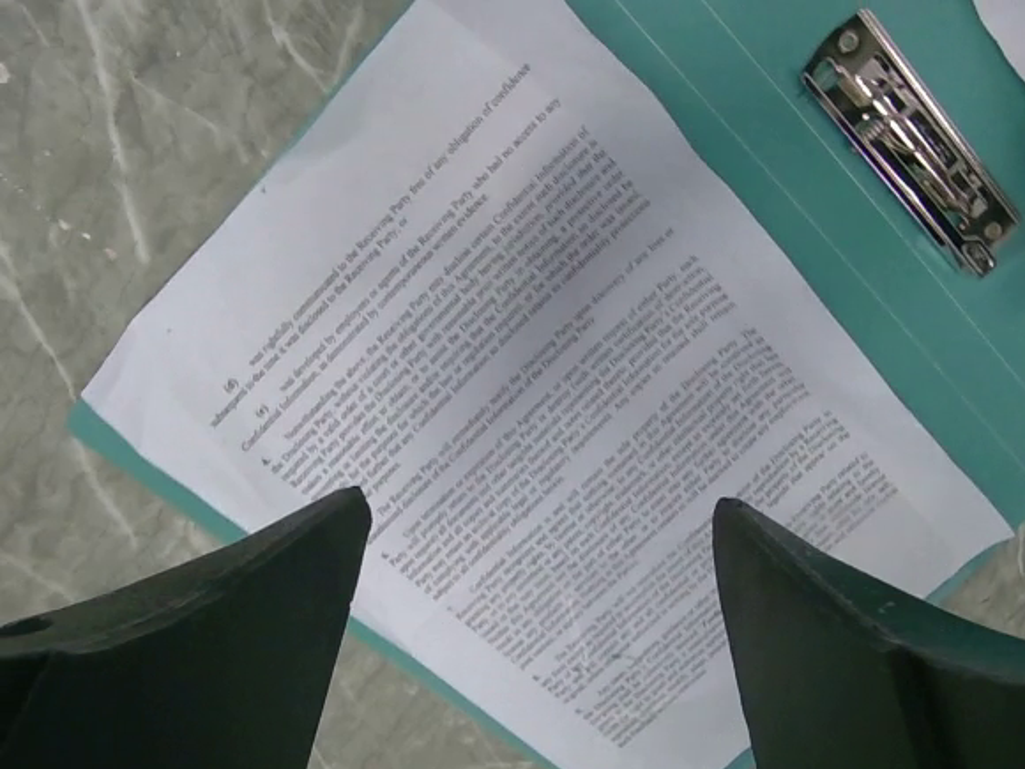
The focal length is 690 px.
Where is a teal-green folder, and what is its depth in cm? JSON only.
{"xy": [1022, 398], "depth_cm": 27.6}
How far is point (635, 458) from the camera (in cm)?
26.4
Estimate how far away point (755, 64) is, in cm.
23.0
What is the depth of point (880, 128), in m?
0.238
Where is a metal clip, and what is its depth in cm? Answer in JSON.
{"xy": [857, 71], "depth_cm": 23.3}
